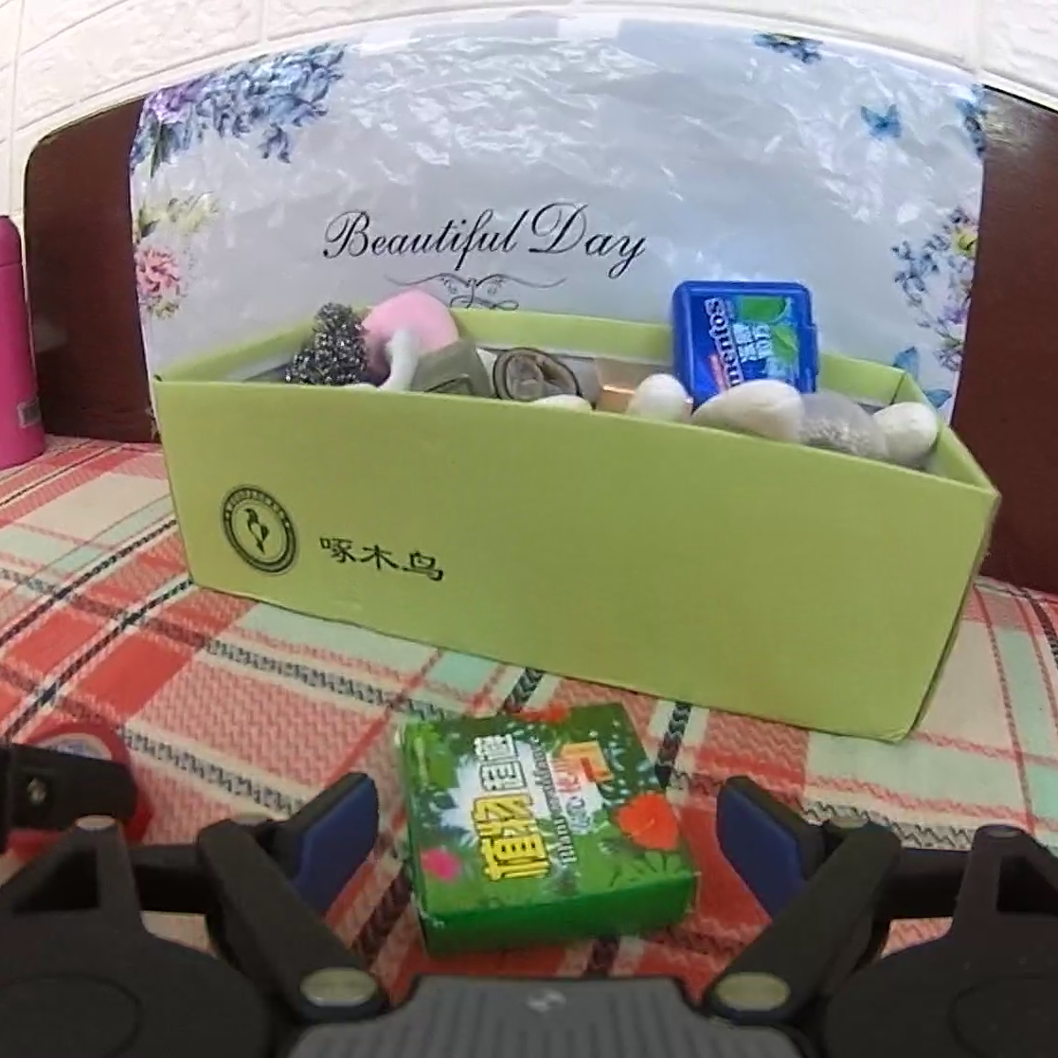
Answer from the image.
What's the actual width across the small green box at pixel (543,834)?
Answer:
roughly 6.1 centimetres
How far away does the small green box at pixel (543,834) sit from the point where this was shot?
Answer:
roughly 14.9 centimetres
